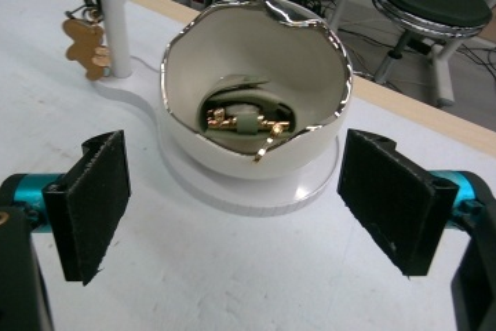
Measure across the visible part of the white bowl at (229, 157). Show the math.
True size ≈ 12.1 cm
Opposite edges: (160, 89), (352, 89)
Size in pixels = 352 − 160 = 192 px
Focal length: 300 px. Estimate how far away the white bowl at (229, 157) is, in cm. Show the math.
Depth = focal length × true size ÷ size in pixels = 300 × 12.1 ÷ 192 = 18.9 cm
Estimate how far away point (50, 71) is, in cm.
31.3
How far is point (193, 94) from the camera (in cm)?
22.0
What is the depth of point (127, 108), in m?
0.290
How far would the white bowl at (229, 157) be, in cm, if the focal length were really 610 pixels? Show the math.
Depth = focal length × true size ÷ size in pixels = 610 × 12.1 ÷ 192 = 38.4 cm
